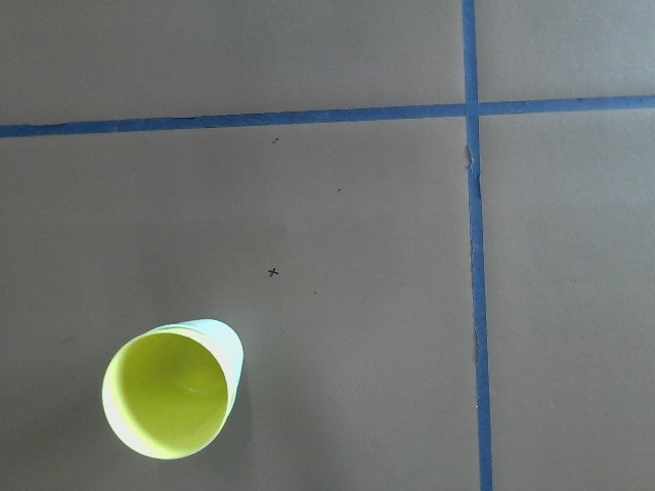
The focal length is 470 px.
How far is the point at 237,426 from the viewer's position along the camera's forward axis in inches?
15.00

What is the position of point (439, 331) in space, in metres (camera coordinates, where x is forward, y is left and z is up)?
(0.380, -0.089, -0.071)

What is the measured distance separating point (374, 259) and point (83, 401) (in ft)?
0.853

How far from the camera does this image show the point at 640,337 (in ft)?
1.251

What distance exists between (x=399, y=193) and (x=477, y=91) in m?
0.102

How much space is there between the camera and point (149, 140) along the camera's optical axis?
377 mm

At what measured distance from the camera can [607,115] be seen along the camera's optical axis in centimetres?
37.8

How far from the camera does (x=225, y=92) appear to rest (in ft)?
1.237

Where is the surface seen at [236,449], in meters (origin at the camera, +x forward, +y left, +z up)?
(0.381, 0.074, -0.166)

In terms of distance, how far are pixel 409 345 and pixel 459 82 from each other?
214 mm

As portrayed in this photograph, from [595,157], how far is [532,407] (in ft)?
0.682

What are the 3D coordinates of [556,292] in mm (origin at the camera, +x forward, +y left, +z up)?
(380, -183, -39)

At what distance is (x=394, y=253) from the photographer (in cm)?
37.9

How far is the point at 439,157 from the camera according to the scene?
1.242 ft

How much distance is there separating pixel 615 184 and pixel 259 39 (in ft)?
1.010

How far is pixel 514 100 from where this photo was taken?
378 mm

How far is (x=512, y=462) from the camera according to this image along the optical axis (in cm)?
38.2

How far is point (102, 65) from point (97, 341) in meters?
0.220
